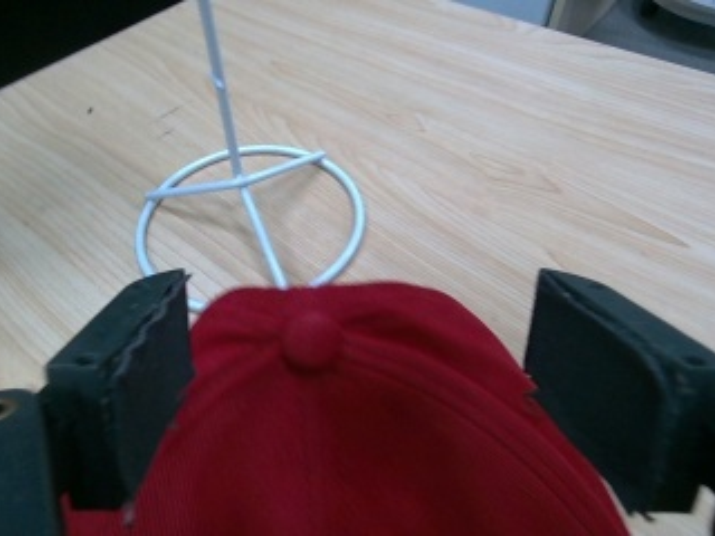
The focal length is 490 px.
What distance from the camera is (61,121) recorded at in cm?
35.3

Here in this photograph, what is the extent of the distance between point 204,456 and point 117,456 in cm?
13.9

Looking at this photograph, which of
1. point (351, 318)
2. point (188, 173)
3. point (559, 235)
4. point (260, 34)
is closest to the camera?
point (351, 318)

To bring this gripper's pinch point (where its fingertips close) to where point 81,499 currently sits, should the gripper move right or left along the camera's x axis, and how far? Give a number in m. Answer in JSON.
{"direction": "left", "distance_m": 0.038}

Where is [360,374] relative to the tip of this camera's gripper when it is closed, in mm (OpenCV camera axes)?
(2, 37, 97)

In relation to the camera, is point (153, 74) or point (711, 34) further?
point (711, 34)

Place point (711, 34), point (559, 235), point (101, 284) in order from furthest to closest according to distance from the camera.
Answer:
point (711, 34) > point (559, 235) > point (101, 284)

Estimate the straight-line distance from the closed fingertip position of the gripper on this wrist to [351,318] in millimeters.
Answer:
116

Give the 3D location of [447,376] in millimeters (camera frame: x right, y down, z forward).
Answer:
(37, 45, 204)

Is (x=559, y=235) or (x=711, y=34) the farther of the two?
(x=711, y=34)

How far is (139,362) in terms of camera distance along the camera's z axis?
0.070 metres

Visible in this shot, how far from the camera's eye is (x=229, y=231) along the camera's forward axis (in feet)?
0.928

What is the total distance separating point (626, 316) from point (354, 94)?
32.5 centimetres

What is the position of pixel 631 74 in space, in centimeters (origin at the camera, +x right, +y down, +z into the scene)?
(20.6, -14.7, 38.5)

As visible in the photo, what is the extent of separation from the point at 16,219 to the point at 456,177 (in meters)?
0.280

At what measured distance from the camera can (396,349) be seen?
0.705 feet

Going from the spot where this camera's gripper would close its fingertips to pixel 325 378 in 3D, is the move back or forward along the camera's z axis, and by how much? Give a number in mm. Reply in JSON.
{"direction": "forward", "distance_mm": 98}

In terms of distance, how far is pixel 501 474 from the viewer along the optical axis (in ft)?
0.601

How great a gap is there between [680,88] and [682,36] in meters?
1.465

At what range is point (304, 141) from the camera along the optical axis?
13.18 inches

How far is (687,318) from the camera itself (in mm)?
249

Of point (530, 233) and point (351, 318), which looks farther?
point (530, 233)

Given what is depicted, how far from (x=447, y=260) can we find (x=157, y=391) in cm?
21.1

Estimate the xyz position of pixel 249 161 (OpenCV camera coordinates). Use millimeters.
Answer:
(-73, -72, 322)

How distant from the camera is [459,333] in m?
0.221

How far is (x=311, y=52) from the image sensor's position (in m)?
0.410

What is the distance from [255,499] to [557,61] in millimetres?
385
